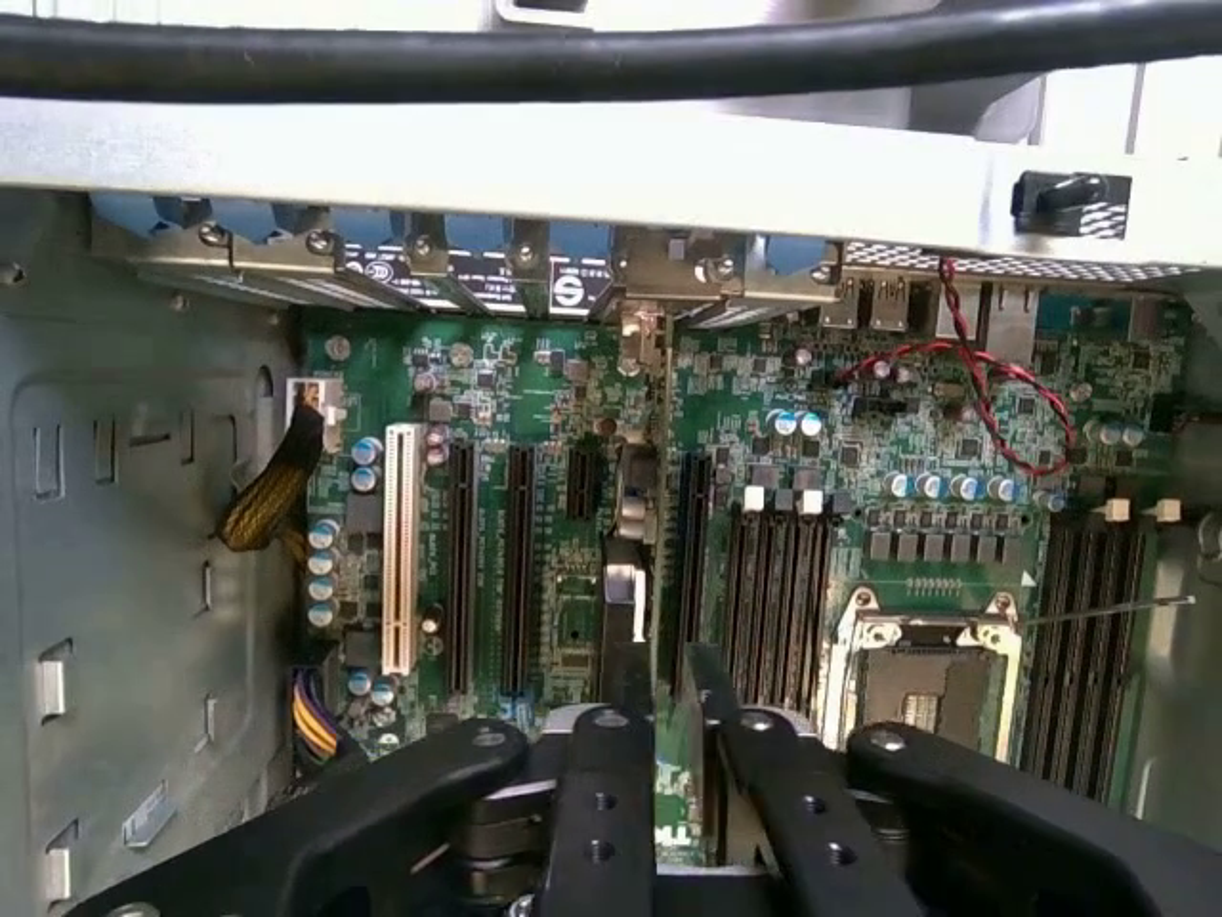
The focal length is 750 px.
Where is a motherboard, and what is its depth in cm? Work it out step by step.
Pixel: (545, 495)
Edges: (303, 591), (1147, 569)
Size in pixels = sqrt((1147 - 303)**2 + (591 - 569)**2) = 844 px
True size ~ 31.4 cm
Depth = focal length * true size / size in pixels = 750 * 31.4 / 844 = 27.9 cm
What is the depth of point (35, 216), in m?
0.127
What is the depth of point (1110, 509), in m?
0.268
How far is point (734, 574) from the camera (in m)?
0.274
